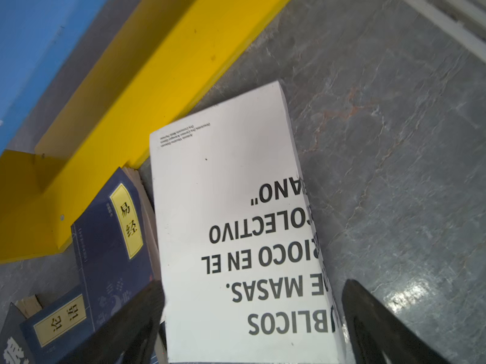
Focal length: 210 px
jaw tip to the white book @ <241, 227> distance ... 3.7 in
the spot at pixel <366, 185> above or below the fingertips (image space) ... above
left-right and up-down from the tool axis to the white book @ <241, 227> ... left: 0.3 in, down: 1.4 in
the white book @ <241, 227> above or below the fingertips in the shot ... above
